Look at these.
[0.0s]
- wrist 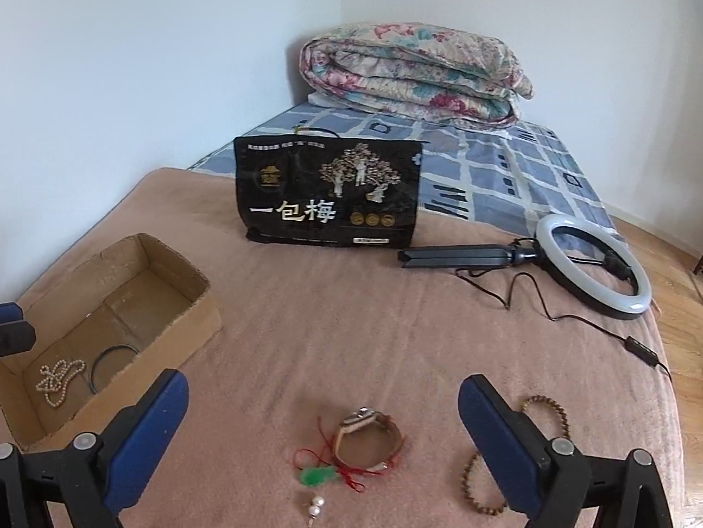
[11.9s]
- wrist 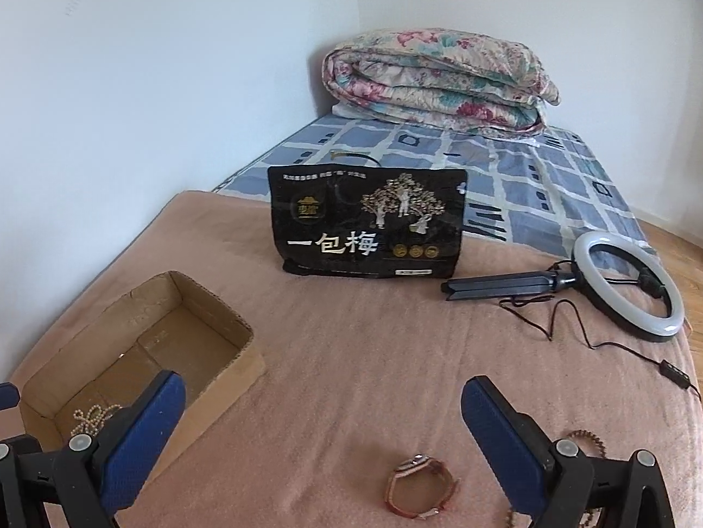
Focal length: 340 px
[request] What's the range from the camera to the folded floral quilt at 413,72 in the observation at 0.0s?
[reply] around 86.1 centimeters
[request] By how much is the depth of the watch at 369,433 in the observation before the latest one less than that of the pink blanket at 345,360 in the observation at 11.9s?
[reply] 8.1 centimeters
